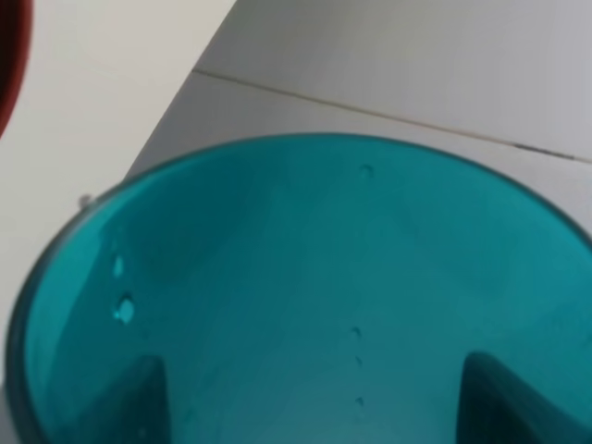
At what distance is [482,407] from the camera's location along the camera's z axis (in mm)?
101

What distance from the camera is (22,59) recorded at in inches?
4.82

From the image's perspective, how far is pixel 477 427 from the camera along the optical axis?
10.3 centimetres

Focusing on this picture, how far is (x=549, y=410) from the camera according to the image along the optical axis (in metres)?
0.093

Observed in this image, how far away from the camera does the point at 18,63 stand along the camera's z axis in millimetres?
122

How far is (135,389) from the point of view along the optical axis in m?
0.098

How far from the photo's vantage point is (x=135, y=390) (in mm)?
98
